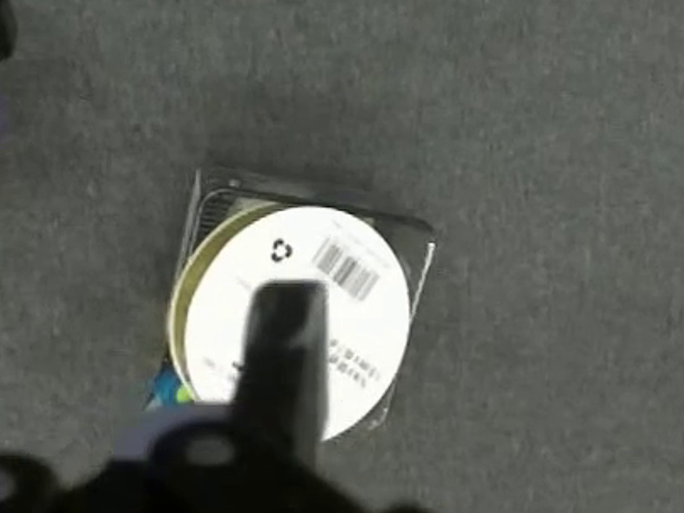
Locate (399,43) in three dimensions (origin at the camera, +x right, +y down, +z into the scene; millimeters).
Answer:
(27, -99, 568)

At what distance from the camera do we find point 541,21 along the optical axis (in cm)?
57.7

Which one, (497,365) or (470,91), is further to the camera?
(497,365)

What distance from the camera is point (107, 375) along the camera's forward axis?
60.3cm

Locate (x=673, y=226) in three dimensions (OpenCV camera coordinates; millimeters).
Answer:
(173, -15, 635)

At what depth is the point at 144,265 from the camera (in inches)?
23.05

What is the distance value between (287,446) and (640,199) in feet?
1.732

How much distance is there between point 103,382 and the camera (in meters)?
0.604

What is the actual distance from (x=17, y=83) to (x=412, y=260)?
7.84 inches

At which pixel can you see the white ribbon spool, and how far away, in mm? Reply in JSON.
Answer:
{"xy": [362, 318], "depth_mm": 519}

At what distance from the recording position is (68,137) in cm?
55.5

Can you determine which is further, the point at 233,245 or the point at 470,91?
the point at 470,91

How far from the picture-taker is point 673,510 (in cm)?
70.8

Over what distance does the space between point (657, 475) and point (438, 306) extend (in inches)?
6.99

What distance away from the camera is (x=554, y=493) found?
68.6 centimetres

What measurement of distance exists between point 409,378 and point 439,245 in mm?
74

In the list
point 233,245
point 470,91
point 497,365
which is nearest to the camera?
point 233,245

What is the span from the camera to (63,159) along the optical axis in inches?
22.01
